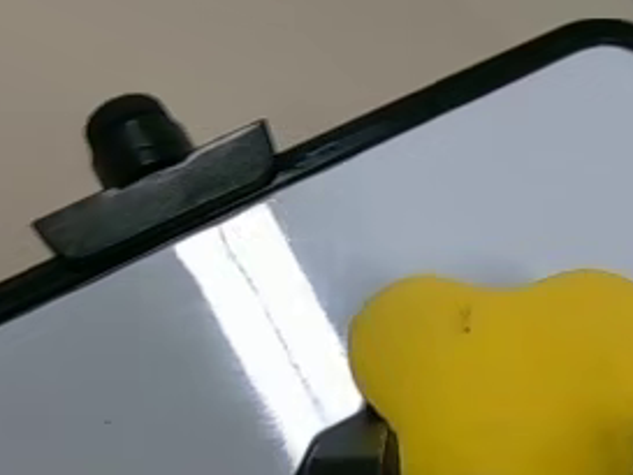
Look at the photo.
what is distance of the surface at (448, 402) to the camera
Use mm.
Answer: 94 millimeters
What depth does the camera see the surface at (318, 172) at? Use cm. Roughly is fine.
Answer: 13 centimeters
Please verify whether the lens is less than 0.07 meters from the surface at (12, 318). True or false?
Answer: false
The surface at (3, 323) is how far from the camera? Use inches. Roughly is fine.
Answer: 5 inches
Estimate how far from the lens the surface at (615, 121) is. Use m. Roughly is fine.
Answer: 0.13 meters
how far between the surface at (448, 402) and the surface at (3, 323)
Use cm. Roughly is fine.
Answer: 6 centimeters
